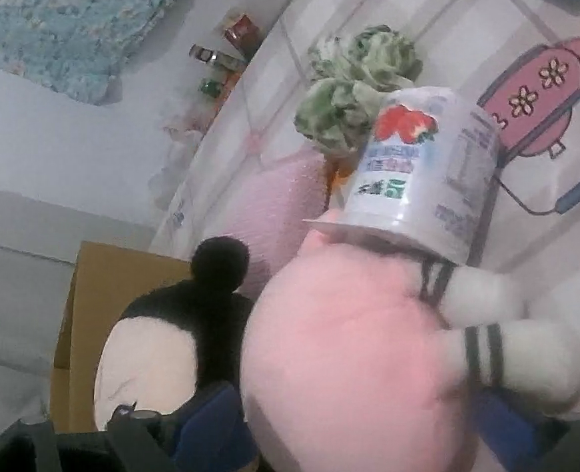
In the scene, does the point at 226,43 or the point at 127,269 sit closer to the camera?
the point at 127,269

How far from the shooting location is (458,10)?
0.769 feet

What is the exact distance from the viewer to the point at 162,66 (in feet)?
5.67

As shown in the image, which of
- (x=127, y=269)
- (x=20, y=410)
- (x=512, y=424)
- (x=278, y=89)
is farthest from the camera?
(x=20, y=410)

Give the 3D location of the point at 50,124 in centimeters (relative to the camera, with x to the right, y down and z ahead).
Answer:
(-91.4, -43.4, 171.2)

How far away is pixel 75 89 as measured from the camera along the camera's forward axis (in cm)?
170.6

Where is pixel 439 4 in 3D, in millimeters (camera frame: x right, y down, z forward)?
(79, -132, 249)

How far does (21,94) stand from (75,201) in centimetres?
52.8

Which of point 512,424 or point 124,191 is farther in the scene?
point 124,191

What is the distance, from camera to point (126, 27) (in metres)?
1.58

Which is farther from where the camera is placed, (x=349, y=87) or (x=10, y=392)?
(x=10, y=392)

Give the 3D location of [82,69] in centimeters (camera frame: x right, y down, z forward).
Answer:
(-77.3, -61.6, 165.5)

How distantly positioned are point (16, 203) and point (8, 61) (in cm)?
55.7

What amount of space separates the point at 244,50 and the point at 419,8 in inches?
60.48

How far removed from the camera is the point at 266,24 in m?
1.65

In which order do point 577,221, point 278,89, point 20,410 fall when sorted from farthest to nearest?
1. point 20,410
2. point 278,89
3. point 577,221

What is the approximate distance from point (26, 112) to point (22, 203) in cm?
43.6

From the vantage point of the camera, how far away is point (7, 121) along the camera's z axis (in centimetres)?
161.6

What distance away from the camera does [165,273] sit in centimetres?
50.7

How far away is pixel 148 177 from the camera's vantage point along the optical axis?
5.707 ft

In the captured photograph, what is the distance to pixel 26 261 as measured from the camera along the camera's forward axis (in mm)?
1641

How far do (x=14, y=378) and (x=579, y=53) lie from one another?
72.06 inches

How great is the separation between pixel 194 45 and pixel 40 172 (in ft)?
2.27
